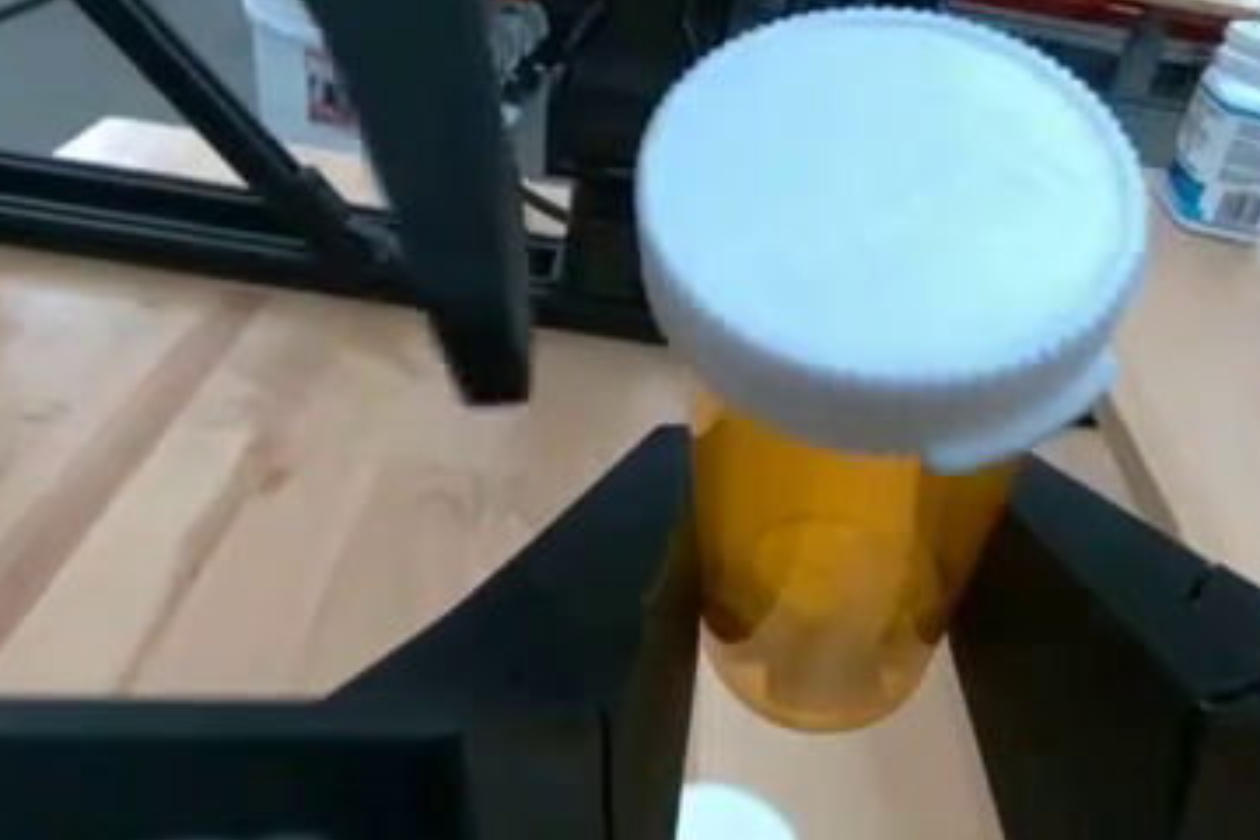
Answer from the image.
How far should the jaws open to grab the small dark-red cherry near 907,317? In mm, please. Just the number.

not in the image

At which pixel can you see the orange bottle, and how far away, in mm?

845,554, 74mm

